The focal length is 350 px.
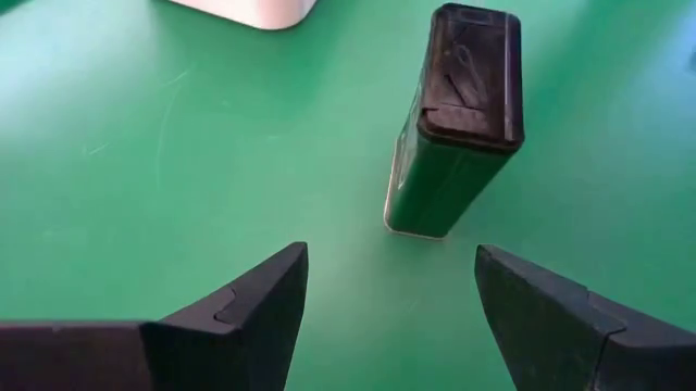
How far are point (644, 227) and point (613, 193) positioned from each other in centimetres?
2.2

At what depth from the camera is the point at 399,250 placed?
171mm

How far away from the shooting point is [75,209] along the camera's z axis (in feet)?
0.572

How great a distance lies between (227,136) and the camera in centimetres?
19.6

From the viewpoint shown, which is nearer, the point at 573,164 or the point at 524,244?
the point at 524,244

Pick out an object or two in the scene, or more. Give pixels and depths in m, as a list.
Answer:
- green spice tin [457,121]: 0.104 m
- green mat [132,163]: 0.186 m

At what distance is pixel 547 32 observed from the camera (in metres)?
0.241

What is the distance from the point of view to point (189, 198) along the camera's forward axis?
0.587 feet

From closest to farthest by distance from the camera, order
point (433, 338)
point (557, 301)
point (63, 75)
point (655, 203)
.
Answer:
point (557, 301)
point (433, 338)
point (655, 203)
point (63, 75)

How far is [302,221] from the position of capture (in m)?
0.176

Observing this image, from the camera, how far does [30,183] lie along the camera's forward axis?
17.9cm

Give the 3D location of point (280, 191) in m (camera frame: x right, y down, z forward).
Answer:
(-0.037, -0.004, 0.182)

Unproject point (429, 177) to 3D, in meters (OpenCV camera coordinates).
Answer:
(0.027, -0.008, 0.122)

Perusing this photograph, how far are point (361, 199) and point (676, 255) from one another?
0.161m

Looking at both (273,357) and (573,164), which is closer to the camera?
(273,357)

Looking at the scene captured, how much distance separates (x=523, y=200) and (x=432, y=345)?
90mm

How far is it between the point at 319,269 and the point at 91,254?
0.354 ft

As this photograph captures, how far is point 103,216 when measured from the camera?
0.173m
